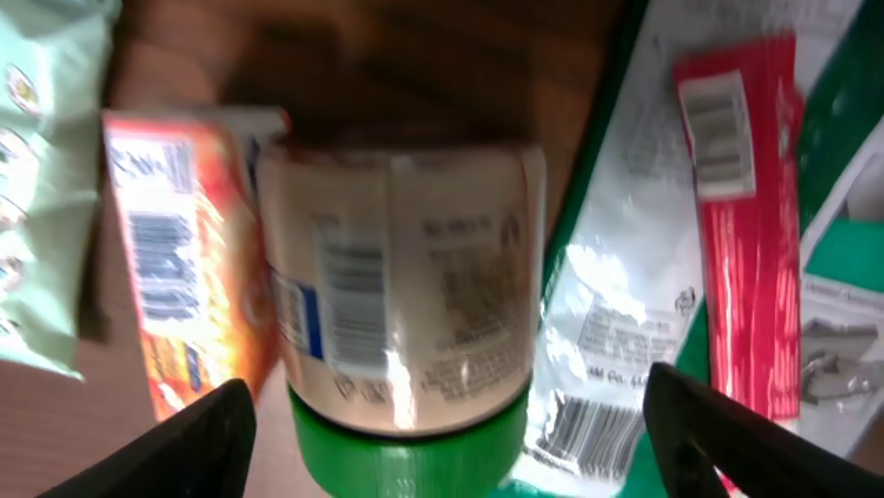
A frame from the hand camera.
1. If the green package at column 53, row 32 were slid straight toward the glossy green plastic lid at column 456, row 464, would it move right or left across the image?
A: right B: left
A
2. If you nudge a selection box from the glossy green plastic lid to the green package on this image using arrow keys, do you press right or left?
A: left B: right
A
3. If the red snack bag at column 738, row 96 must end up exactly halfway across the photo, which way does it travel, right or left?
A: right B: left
B
